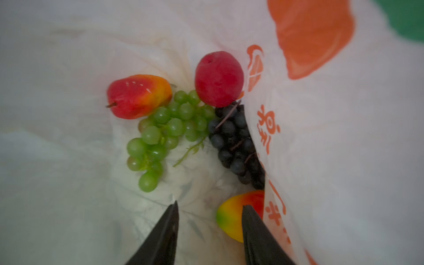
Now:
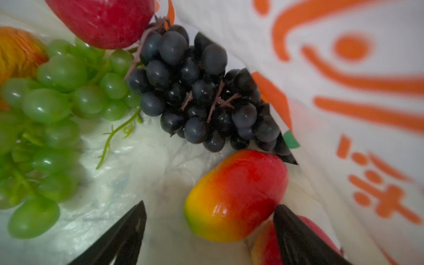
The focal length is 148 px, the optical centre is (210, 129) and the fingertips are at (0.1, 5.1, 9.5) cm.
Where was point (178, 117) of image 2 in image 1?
[230, 154]
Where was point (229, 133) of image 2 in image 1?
[254, 176]
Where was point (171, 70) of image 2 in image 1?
[236, 128]
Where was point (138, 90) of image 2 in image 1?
[212, 131]
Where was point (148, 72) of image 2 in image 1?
[224, 125]
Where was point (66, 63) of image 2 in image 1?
[189, 107]
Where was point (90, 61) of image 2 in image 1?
[194, 107]
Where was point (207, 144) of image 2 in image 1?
[241, 177]
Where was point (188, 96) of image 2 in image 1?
[237, 143]
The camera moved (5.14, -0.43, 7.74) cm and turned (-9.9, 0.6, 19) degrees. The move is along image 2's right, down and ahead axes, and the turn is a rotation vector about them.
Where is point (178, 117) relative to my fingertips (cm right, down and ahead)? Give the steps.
Match in image 1: (230, 154)
Lens distortion: small
Without the rotation = (230, 154) rotated by (9.9, -0.6, -19) degrees = (231, 121)
Disparity in x = 231 − 178 = 53 px
Pixels from centre = 231 − 210 = 21 px
Depth = (focal length × move right − pixels from centre × move ahead) ÷ disparity = (148 × 5.14 − 21 × 7.74) ÷ 53 = (760.72 − 162.54) ÷ 53 = 598.18 ÷ 53 = 11.3 cm
Right of the camera = (x − centre x) × depth ÷ focal length = (178 − 210) × 11.3 ÷ 148 = -2.4 cm
Down from the camera = (y − centre y) × depth ÷ focal length = (117 − 129) × 11.3 ÷ 148 = -0.9 cm
From the fingertips = (right, down, depth) − fingertips = (-2.4, -0.9, 11.3) − (0.1, 5.1, 9.5) = (-2.5, -6.0, 1.8) cm
Between the fingers? no
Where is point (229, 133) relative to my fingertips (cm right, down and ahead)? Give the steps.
Match in image 1: (254, 176)
Lens distortion: small
Without the rotation = (254, 176) rotated by (9.9, -0.6, -19) degrees = (259, 134)
Disparity in x = 259 − 229 = 30 px
Pixels from centre = 259 − 210 = 49 px
Depth = (focal length × move right − pixels from centre × move ahead) ÷ disparity = (148 × 5.14 − 49 × 7.74) ÷ 30 = (760.72 − 379.26) ÷ 30 = 381.46 ÷ 30 = 12.7 cm
Right of the camera = (x − centre x) × depth ÷ focal length = (229 − 210) × 12.7 ÷ 148 = 1.6 cm
Down from the camera = (y − centre y) × depth ÷ focal length = (133 − 129) × 12.7 ÷ 148 = 0.3 cm
From the fingertips = (right, down, depth) − fingertips = (1.6, 0.3, 12.7) − (0.1, 5.1, 9.5) = (1.5, -4.8, 3.2) cm
Between the fingers? no
